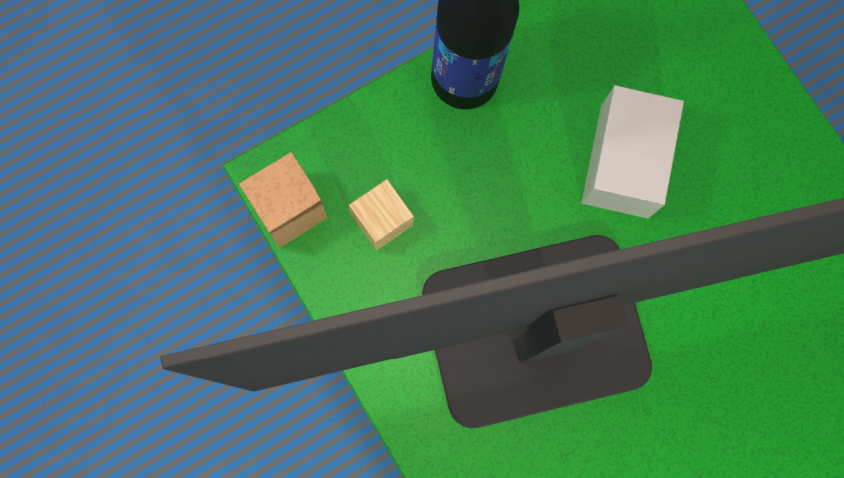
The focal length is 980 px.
Would you say the monitor near x=520, y=302 or point x=302, y=247 is farther from the camera? point x=302, y=247
What distance separates the block near x=381, y=214 from the monitor near x=520, y=302 in cm? 38.4 cm
Estimate the distance that separates the box near x=633, y=151 and point x=331, y=76. Answer in cm. 83.9 cm
Does the gap between the lens and the block near x=381, y=214 exceed 140 cm? Write 1 for yes and 0 for no. 0
